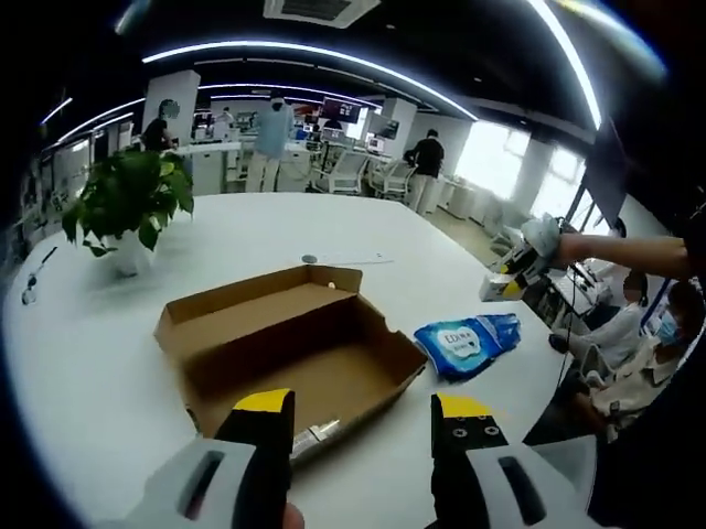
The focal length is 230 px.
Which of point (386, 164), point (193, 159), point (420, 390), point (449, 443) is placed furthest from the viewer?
point (386, 164)

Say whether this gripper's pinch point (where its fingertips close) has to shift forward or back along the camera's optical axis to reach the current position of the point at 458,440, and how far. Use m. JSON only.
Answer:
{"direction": "back", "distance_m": 0.055}

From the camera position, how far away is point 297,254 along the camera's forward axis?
1.918ft

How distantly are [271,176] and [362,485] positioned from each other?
289.4 cm

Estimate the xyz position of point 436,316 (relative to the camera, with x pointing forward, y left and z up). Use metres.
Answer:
(0.520, -0.169, -0.071)

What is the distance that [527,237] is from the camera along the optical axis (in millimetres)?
356

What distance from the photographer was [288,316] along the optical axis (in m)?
0.301

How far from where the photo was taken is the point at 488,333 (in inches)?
17.85

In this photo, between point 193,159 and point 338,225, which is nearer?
point 338,225

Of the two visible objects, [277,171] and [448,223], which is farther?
[448,223]

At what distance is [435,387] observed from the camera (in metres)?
0.363

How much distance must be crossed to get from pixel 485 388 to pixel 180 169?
2.719 ft

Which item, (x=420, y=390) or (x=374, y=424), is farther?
(x=420, y=390)

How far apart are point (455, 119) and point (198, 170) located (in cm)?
531.0

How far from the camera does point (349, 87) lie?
172.10 inches

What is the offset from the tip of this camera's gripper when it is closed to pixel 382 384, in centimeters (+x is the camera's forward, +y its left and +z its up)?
(21.8, -3.2, -10.3)

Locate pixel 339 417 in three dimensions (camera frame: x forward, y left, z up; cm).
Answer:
(28.2, 3.3, -17.9)

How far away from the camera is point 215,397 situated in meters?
0.248

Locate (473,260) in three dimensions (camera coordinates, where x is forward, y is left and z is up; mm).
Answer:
(870, -449, 105)

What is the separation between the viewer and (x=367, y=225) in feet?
2.814

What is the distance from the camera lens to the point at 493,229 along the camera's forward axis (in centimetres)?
401.0

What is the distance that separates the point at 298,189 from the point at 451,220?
2699 millimetres

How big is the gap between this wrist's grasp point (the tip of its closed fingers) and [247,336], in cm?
19.5

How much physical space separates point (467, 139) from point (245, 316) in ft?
18.476

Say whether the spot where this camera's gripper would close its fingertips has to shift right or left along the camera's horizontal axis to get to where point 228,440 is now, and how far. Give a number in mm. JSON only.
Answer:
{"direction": "left", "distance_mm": 43}

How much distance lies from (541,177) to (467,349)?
4.582 meters

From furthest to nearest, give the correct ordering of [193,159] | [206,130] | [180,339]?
1. [206,130]
2. [193,159]
3. [180,339]
